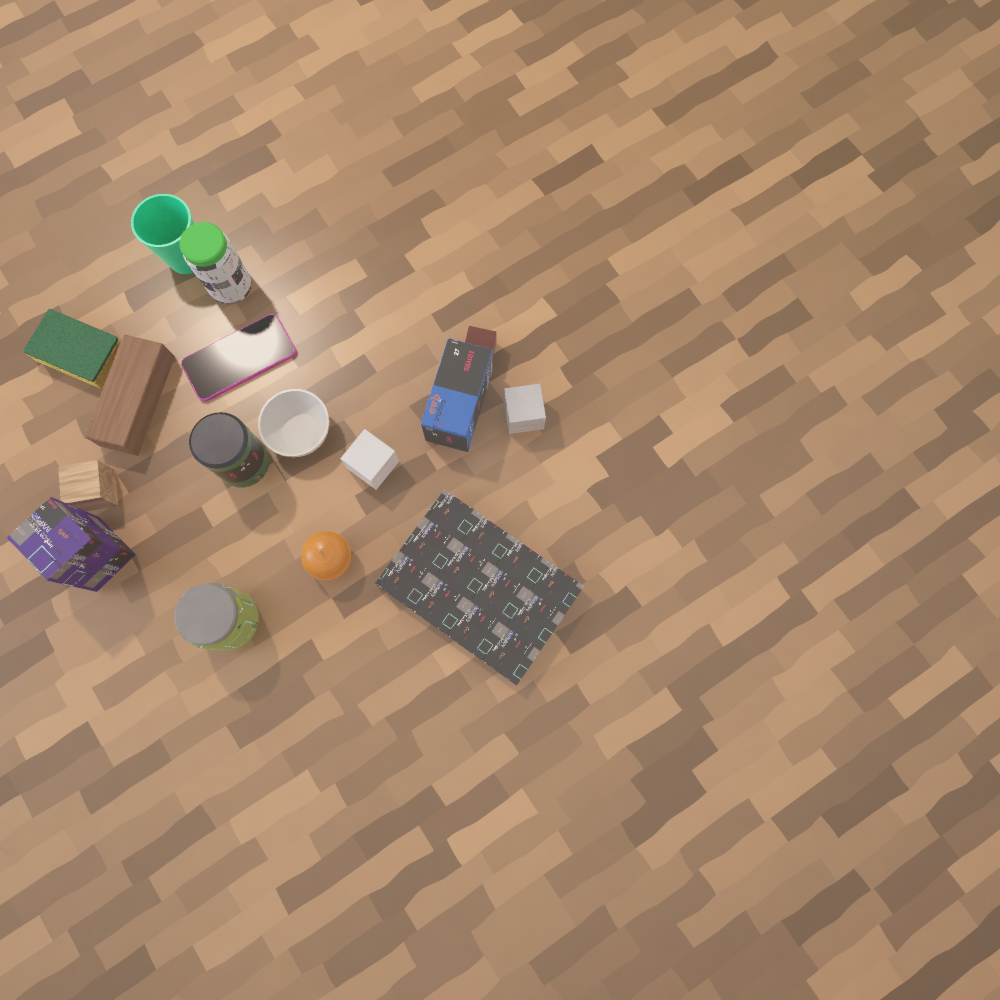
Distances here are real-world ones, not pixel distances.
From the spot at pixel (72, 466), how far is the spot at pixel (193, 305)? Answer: 28.8 centimetres
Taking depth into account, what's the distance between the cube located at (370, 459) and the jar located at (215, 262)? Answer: 33.2 centimetres
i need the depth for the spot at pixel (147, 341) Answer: 110.6 centimetres
